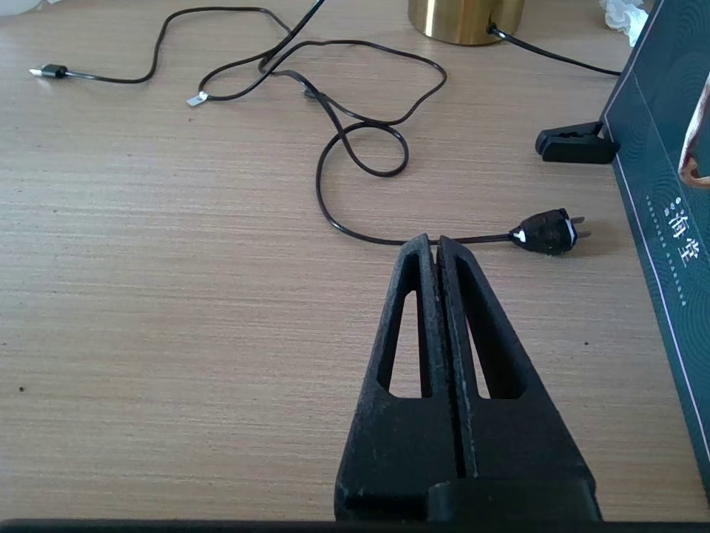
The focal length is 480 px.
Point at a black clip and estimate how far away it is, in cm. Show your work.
Pixel: (567, 145)
Endpoints: (536, 142), (614, 142)
Apparent size = 614 - 536 = 78 px
Physical size ~ 7.1 cm
Depth = focal length * physical size / apparent size = 480 * 7.1 / 78 = 43.7 cm
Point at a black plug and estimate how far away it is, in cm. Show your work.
Pixel: (548, 235)
Endpoints: (542, 212), (556, 255)
Apparent size = sqrt((556 - 542)**2 + (255 - 212)**2) = 45 px
Physical size ~ 3.5 cm
Depth = focal length * physical size / apparent size = 480 * 3.5 / 45 = 37.3 cm
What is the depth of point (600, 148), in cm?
42.3
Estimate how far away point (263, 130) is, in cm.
42.8
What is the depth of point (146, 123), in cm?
42.5
